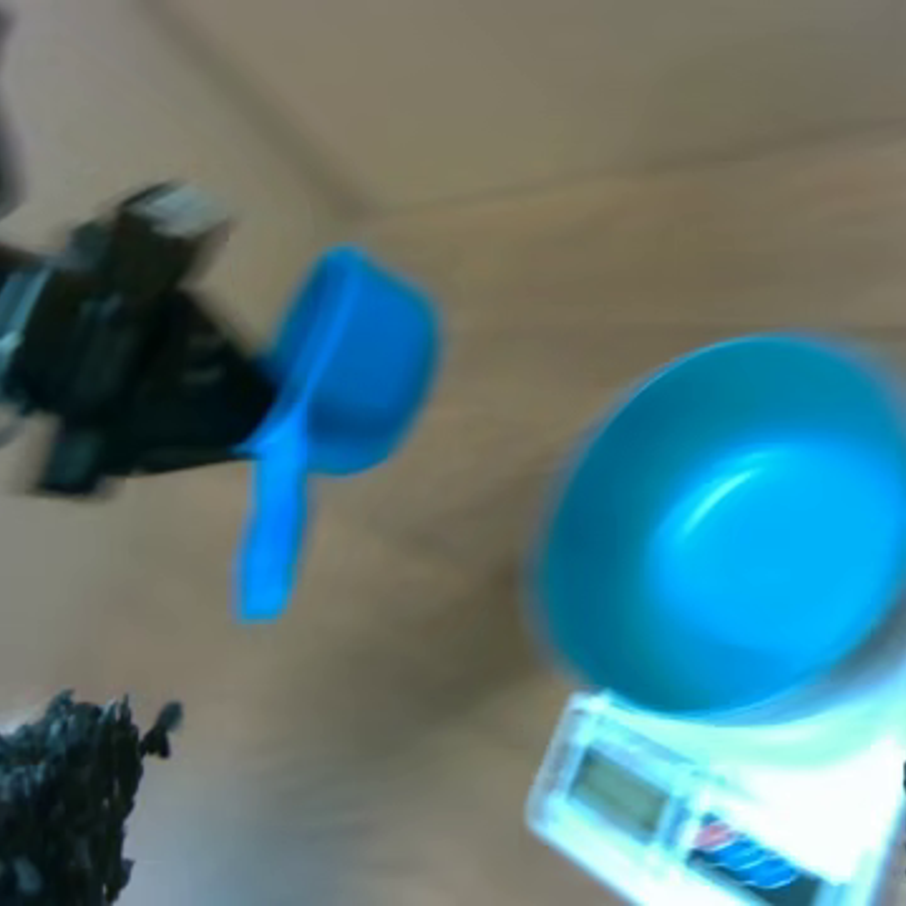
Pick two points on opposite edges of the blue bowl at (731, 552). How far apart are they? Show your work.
True size ≈ 17.0 cm
Opposite edges: (585, 680), (887, 378)
Size in the image = √((887 - 585)² + (680 - 378)²) = 427 px
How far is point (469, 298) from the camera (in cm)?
75.9
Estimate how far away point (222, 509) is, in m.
0.822
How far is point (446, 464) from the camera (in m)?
0.634
